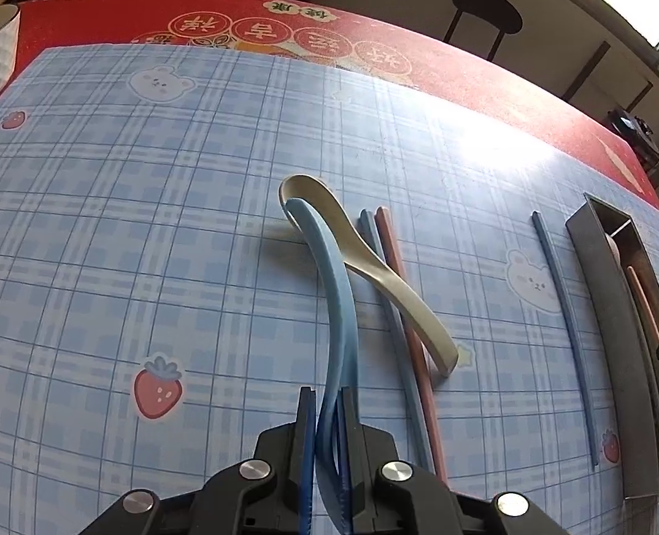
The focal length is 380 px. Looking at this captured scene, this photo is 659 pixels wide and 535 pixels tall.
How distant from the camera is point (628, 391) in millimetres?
220

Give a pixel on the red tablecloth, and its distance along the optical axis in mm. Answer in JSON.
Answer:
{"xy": [450, 52], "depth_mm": 480}

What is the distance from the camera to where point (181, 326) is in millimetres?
181

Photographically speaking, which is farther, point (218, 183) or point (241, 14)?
point (241, 14)

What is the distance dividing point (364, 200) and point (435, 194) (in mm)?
66

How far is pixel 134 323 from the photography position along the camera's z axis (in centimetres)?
17.4

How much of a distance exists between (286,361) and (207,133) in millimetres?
176

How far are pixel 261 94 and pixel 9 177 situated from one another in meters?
0.214

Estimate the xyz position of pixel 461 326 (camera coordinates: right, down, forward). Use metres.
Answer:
(0.083, 0.036, 0.227)

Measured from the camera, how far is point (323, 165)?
267mm

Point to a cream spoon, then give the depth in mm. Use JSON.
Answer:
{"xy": [376, 267], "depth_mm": 213}

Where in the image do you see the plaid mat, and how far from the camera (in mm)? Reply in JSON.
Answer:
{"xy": [81, 261], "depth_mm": 182}

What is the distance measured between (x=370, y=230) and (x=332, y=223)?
0.097ft

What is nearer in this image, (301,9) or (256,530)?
(256,530)

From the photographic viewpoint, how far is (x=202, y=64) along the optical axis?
30.3 centimetres

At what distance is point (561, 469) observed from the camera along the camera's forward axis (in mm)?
191

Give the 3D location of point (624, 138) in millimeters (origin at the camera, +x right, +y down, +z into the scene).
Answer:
(1042, -487, 982)

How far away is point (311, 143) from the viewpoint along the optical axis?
0.277 meters

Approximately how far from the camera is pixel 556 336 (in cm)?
24.7

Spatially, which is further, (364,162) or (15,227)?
(364,162)

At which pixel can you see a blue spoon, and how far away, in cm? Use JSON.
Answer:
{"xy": [336, 285], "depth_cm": 13.0}

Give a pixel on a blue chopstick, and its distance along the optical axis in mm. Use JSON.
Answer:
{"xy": [391, 316], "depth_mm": 215}
